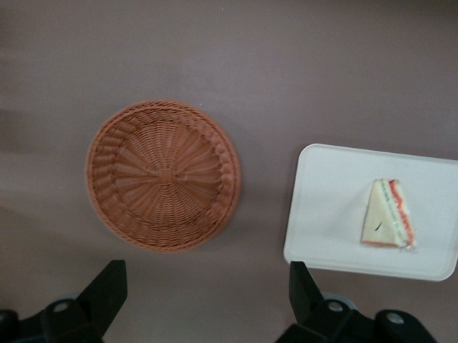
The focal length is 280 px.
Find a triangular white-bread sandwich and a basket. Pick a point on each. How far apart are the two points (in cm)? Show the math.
Triangular white-bread sandwich: pixel (388, 228), depth: about 58.1 cm
Basket: pixel (162, 168), depth: about 56.0 cm
Difference in the image plane: about 48.6 cm
Depth difference = 58.1 - 56.0 = 2.1 cm
Total distance = sqrt(difference in the image plane^2 + depth difference^2) = sqrt(48.6^2 + 2.1^2) = 48.6 cm
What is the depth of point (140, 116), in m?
0.517
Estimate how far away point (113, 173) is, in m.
0.557
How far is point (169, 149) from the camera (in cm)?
55.2
